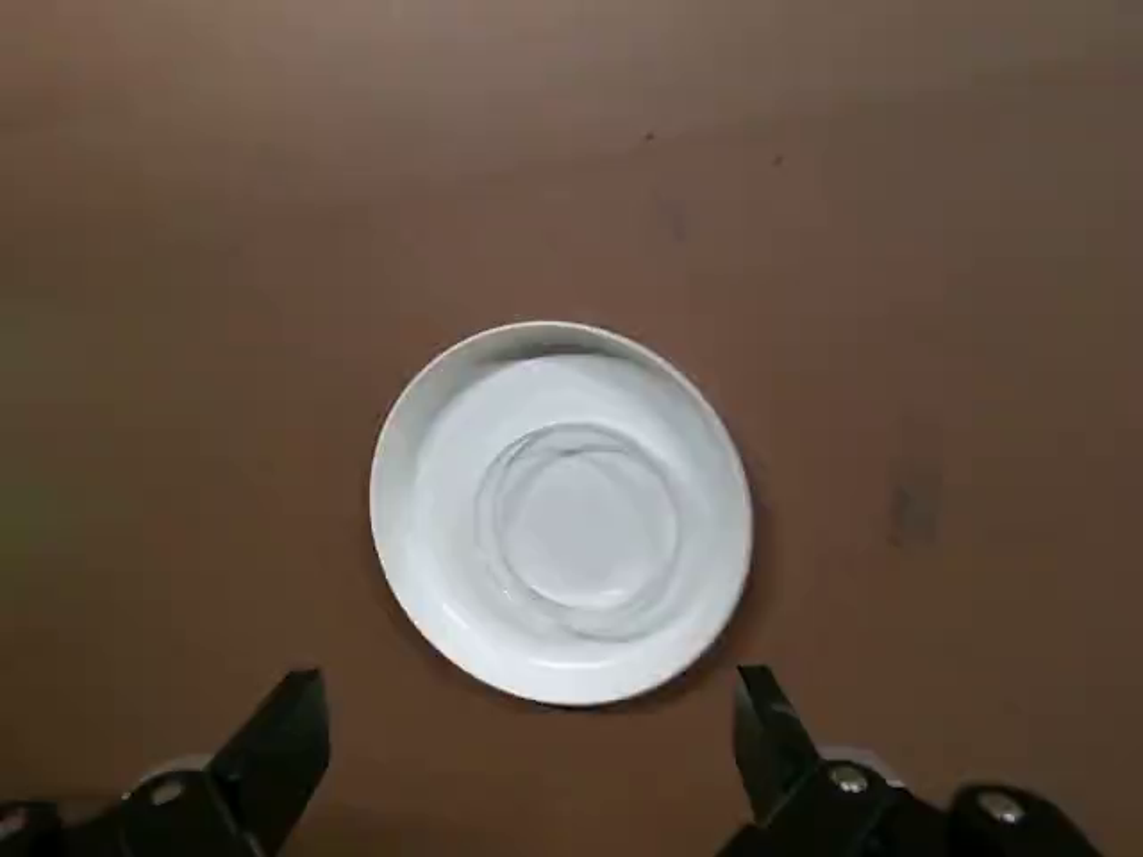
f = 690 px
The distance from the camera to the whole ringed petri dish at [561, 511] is 0.34 metres.
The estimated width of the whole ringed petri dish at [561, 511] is 0.10 metres.
